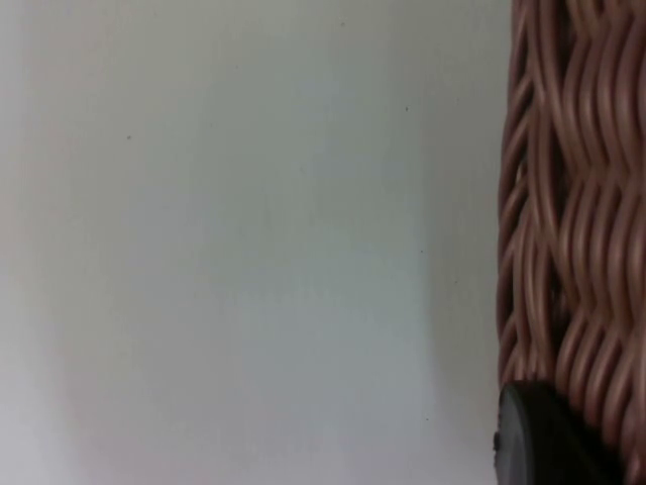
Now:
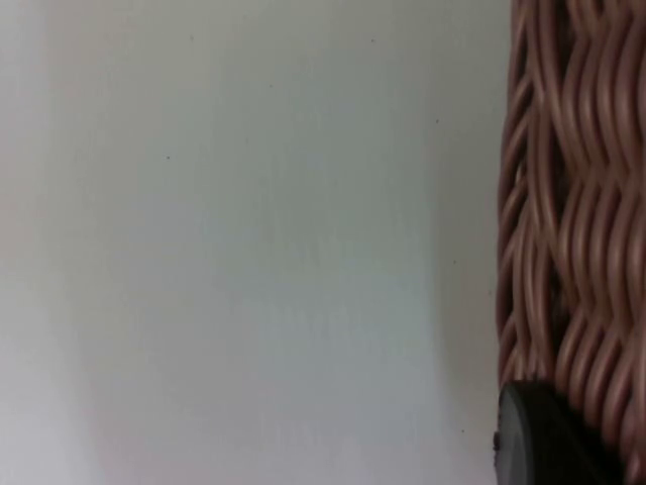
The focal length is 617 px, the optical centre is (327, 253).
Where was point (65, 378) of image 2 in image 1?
[21, 364]
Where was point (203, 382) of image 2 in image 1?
[166, 370]
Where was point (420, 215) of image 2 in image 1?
[390, 204]
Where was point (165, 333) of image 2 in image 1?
[126, 320]
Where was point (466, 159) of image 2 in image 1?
[437, 148]
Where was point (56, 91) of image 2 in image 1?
[14, 67]
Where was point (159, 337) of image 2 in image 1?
[121, 324]
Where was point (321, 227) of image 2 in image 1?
[290, 214]
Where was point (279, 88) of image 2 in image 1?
[248, 71]
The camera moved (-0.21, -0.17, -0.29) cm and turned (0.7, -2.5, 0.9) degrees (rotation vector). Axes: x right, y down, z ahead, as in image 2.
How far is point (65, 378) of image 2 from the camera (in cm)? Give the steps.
Same point in image 1: (21, 364)
Lens distortion: small
Without the rotation = (21, 364) rotated by (-0.7, 2.5, -0.9) degrees = (55, 374)
Disparity in x = 55 − 65 = -10 px
Pixels from centre = 55 − 327 = -272 px
Depth = (focal length × move right − pixels from centre × move ahead) ÷ disparity = (617 × (-0.21) − (-272) × (-0.29)) ÷ (-10) = (-129.57 − 78.88) ÷ (-10) = -208.45 ÷ (-10) = 20.8 cm
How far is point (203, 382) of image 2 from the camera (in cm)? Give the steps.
Same point in image 1: (166, 370)
Lens distortion: small
Without the rotation = (166, 370) rotated by (-0.7, 2.5, -0.9) degrees = (196, 379)
Disparity in x = 196 − 203 = -7 px, too small to triangulate
Depth ≈ 23.1 cm
